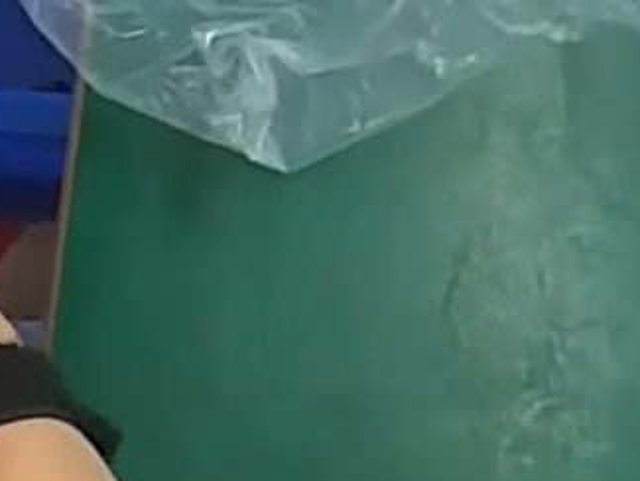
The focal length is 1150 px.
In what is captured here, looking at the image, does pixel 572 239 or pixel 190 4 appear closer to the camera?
pixel 190 4

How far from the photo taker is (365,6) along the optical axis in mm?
287

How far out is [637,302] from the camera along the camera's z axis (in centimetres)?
33.4

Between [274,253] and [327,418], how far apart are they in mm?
46

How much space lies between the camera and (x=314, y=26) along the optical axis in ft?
0.959

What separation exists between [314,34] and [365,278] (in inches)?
2.75

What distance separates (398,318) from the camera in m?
0.321

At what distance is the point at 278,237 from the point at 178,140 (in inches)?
1.52

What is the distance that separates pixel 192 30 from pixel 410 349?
10.3 cm

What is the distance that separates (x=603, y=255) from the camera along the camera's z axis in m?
0.334

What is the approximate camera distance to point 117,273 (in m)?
0.318

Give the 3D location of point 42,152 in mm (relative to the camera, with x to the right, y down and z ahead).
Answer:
(-108, -33, 439)

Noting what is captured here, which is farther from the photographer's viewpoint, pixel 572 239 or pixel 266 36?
pixel 572 239

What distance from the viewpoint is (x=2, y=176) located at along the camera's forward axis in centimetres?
43.9

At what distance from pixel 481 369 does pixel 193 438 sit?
7.8cm

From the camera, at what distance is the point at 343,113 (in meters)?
0.315

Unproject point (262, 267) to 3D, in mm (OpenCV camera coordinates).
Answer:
(-16, 7, 320)

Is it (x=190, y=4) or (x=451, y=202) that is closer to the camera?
(x=190, y=4)

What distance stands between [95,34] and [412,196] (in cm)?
10.0

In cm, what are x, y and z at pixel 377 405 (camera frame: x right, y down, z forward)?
(1.4, 4.3, 31.6)

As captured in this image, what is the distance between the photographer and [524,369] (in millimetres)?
322
